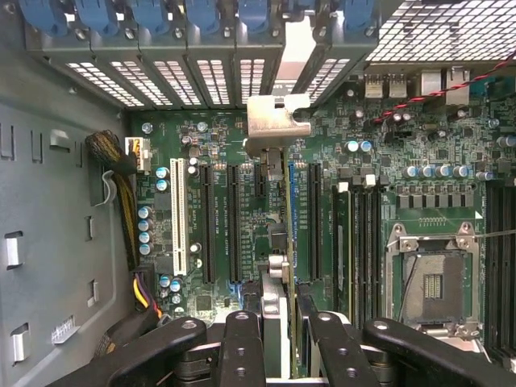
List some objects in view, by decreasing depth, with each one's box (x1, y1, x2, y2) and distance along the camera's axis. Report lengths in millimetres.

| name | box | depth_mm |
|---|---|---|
| black RAM slot | [485, 181, 516, 366] | 252 |
| green motherboard | [131, 89, 515, 335] | 247 |
| black RAM slot | [370, 188, 383, 318] | 246 |
| black PCIe slot | [352, 187, 382, 328] | 245 |
| black PCIe slot | [227, 164, 243, 283] | 241 |
| black RAM slot | [254, 164, 266, 198] | 238 |
| black PCIe slot | [308, 163, 322, 281] | 238 |
| black PCIe slot | [199, 164, 216, 284] | 236 |
| white PCI slot | [170, 159, 189, 275] | 231 |
| black yellow cable bundle | [133, 273, 162, 318] | 211 |
| black yellow cable bundle | [85, 131, 139, 271] | 172 |
| blue plastic latch | [19, 0, 68, 36] | 119 |

